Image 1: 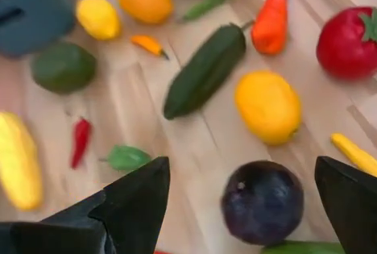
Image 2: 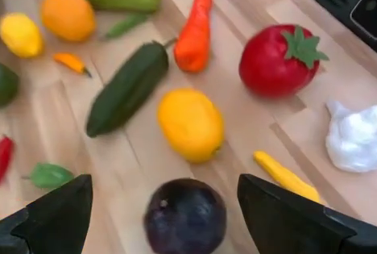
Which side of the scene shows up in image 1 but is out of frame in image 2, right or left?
Left
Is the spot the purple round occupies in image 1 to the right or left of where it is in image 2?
Right
